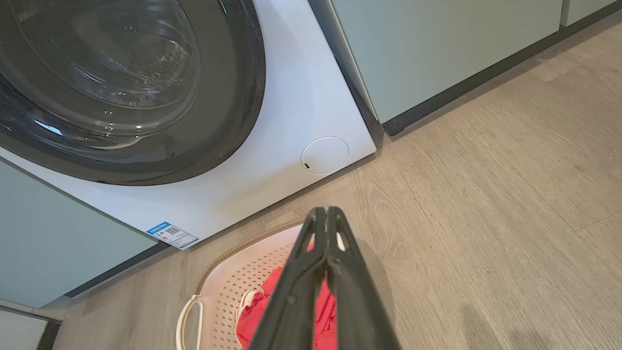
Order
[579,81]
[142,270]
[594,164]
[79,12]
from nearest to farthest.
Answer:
[79,12] < [594,164] < [579,81] < [142,270]

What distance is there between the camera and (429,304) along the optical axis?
44.7cm

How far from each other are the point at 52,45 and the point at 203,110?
0.235 m

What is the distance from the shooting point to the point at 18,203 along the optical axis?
0.586 m

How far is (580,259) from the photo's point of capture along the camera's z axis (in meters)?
0.378

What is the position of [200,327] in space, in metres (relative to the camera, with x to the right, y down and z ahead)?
(-0.188, 0.259, 0.479)

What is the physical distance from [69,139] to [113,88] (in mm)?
126

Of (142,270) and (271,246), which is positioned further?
(142,270)

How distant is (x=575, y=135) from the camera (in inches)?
19.13

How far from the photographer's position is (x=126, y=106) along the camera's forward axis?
1.651 ft

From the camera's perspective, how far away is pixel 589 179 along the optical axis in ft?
1.418

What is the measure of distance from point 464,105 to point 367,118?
239mm

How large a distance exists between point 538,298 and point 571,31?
579mm

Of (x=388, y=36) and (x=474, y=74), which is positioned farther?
(x=474, y=74)

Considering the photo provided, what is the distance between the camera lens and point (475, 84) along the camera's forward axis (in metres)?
0.617

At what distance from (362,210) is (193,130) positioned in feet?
1.245

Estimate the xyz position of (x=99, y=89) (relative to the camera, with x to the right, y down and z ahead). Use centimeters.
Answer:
(-36.2, -14.7, 47.6)

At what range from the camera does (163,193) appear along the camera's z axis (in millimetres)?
631

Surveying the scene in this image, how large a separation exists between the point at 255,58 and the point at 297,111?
0.475ft

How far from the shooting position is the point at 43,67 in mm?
433

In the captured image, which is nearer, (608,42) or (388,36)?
(388,36)

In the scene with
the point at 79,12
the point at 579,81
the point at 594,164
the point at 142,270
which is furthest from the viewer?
the point at 142,270

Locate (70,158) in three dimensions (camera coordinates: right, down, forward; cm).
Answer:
(-43.5, -3.0, 50.5)
